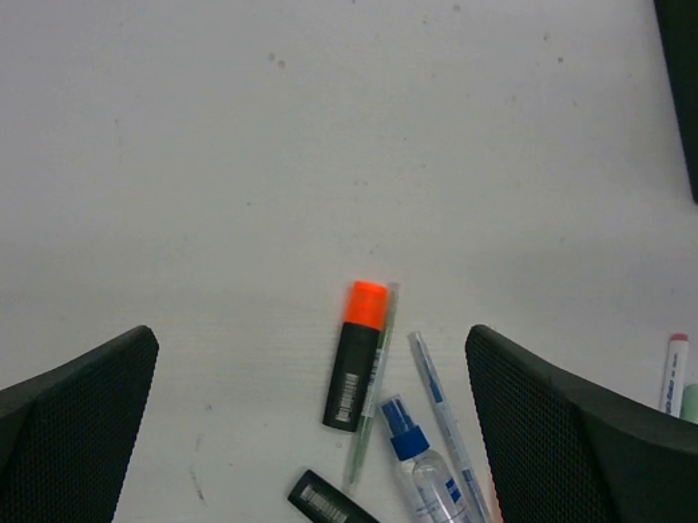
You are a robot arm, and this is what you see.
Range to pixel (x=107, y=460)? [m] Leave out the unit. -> 0.117
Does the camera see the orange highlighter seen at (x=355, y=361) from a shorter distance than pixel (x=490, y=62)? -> Yes.
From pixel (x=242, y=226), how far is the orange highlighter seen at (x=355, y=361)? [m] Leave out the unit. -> 0.131
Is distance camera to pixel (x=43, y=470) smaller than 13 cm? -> Yes.
